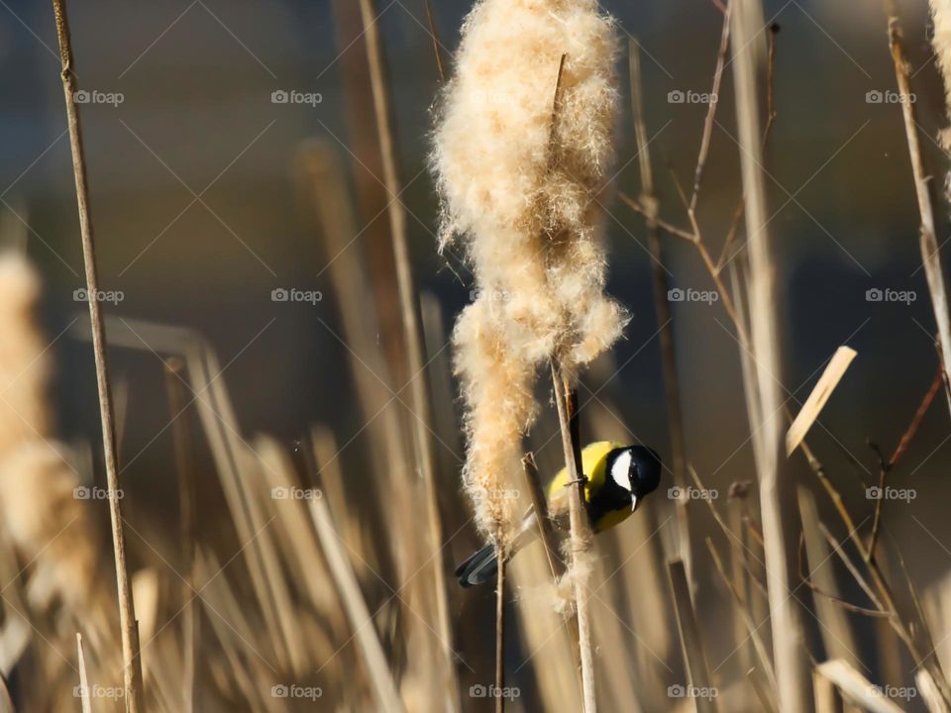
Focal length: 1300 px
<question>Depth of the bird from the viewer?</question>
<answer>around 27.2 in</answer>
